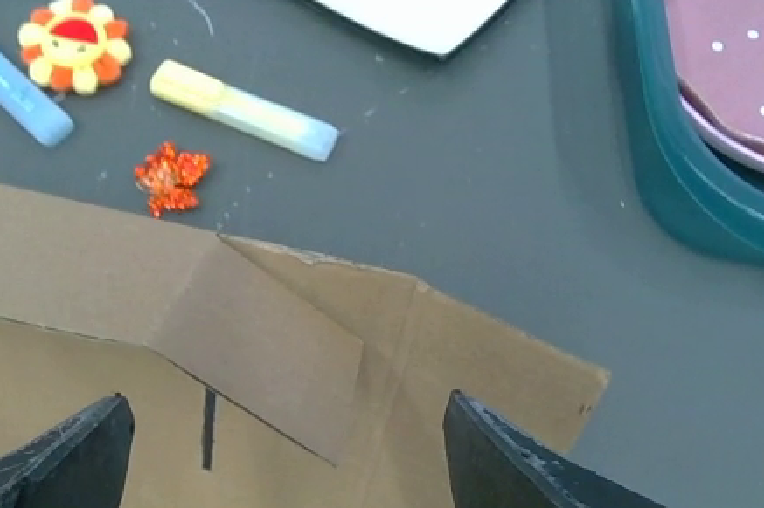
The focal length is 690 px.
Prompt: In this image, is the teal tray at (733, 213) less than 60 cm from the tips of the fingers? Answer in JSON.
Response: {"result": true}

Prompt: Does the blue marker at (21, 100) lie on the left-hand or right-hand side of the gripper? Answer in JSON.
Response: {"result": "left"}

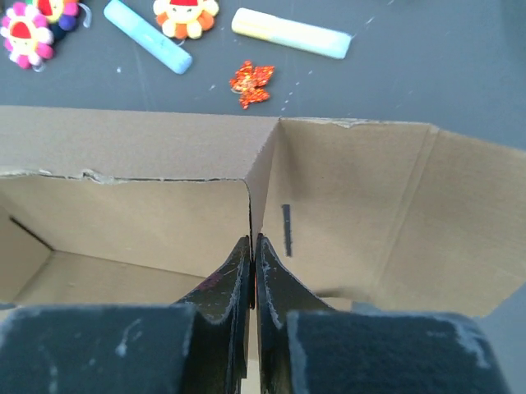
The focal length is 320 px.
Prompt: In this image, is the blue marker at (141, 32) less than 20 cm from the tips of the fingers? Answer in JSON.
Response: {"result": false}

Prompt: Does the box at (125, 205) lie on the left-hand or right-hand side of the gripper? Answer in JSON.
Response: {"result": "left"}

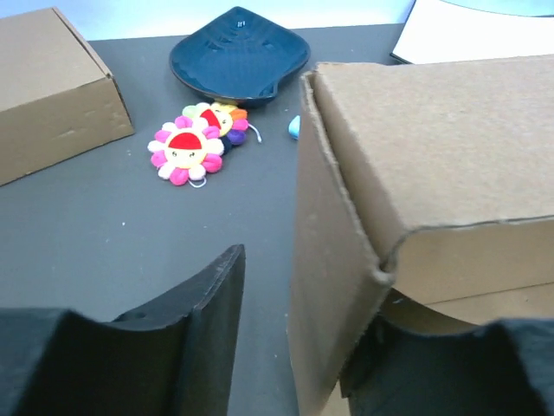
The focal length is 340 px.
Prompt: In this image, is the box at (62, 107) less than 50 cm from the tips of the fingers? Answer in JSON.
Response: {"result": true}

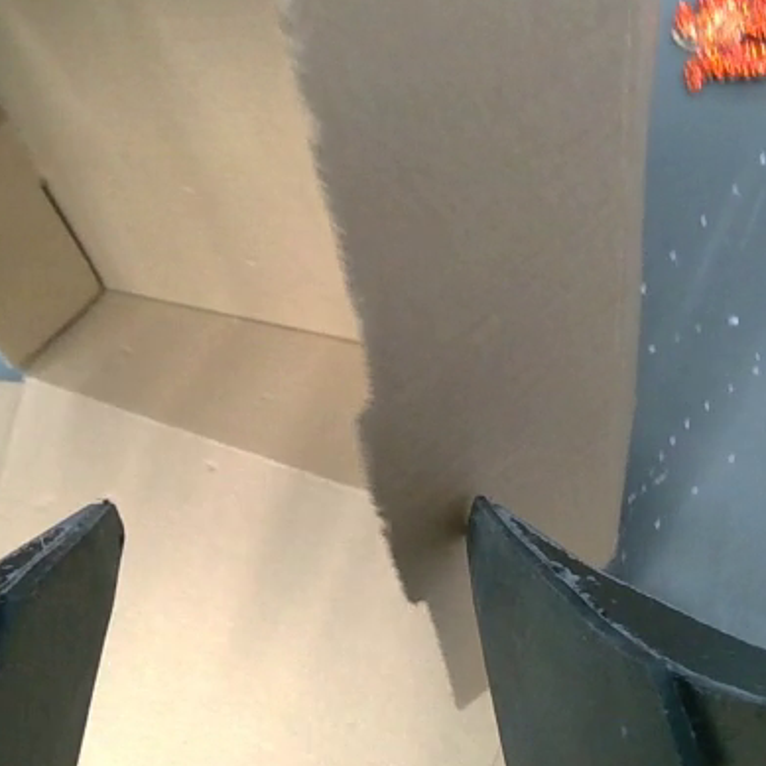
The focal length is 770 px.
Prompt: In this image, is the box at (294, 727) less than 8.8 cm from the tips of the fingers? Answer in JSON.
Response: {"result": false}

